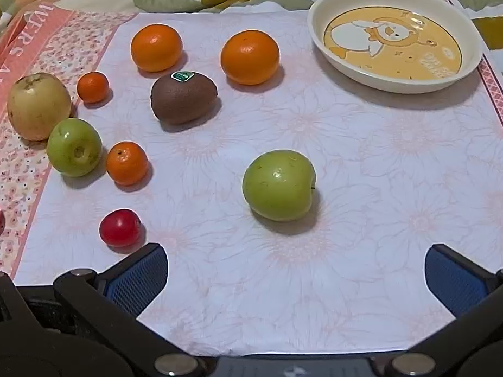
- Determine the physical width of the kiwi seen at 183,95.
- Around 6.3 centimeters, I'd say.
- What's the depth of the cream plate seen at 394,39 in this frame?
- Approximately 45.6 centimeters.
- I want to know how far the kiwi seen at 183,95 is from the camera.
- The camera is 36.0 centimeters from the kiwi seen at 183,95.
